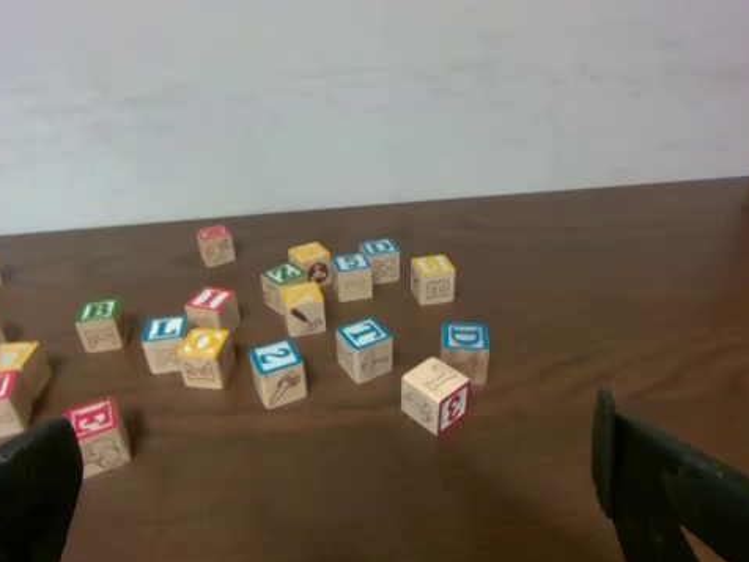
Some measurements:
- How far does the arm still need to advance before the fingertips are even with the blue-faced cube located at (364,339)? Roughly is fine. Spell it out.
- Twenty-three centimetres.
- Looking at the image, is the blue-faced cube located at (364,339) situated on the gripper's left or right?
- Right.
